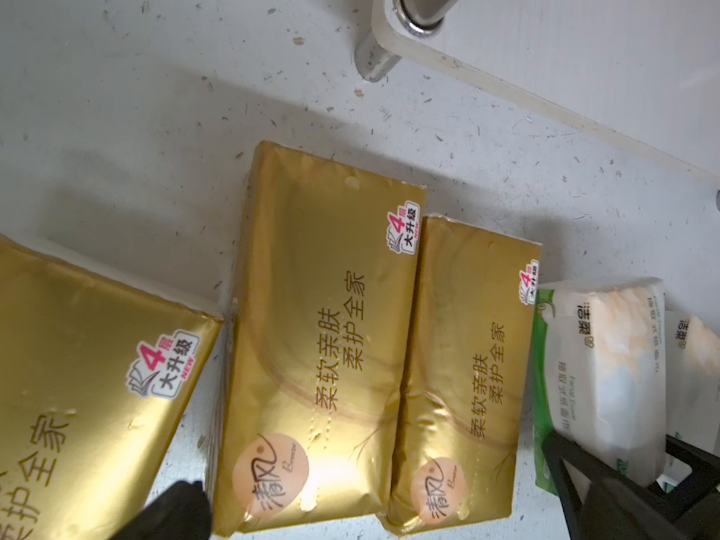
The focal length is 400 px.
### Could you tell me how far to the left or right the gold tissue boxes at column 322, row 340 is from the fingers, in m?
0.03 m to the left.

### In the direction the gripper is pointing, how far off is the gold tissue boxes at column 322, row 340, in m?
That'd be 0.08 m.

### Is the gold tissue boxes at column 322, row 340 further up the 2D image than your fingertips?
Yes.

